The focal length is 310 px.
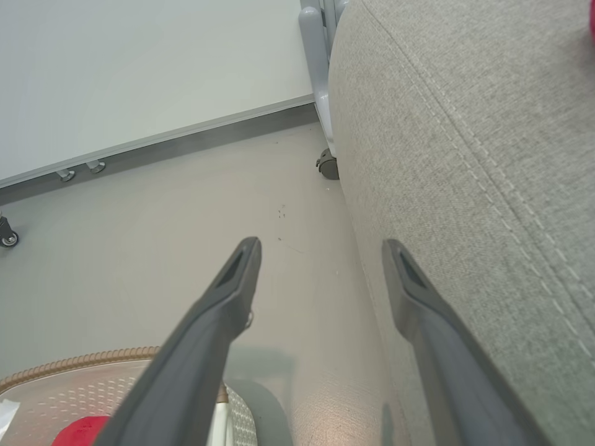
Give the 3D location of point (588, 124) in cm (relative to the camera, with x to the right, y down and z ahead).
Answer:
(10.4, -3.5, 10.1)

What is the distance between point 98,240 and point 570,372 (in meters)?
0.732

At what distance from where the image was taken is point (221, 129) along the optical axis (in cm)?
77.0

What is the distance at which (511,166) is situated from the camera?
0.370 ft

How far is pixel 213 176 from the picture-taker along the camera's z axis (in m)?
0.670

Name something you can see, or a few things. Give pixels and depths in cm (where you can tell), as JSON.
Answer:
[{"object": "castor", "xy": [328, 168]}, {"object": "seat", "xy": [533, 186], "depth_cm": 10.4}]

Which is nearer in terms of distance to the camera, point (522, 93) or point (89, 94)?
point (522, 93)

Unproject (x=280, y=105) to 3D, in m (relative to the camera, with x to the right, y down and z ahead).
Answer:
(-0.037, -0.255, 0.661)

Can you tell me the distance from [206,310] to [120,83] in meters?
0.664

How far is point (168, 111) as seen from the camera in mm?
641

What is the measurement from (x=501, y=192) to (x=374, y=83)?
0.132 metres

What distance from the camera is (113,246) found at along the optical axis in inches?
23.97

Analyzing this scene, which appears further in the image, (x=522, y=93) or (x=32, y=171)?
(x=32, y=171)

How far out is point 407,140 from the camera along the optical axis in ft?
0.535

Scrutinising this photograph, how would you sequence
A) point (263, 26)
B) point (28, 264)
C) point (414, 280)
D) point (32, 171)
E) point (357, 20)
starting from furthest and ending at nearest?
point (32, 171) → point (28, 264) → point (263, 26) → point (357, 20) → point (414, 280)

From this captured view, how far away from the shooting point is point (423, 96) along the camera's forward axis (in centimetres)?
16.0

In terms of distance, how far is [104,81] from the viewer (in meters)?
0.579

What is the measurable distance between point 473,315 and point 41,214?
0.919m
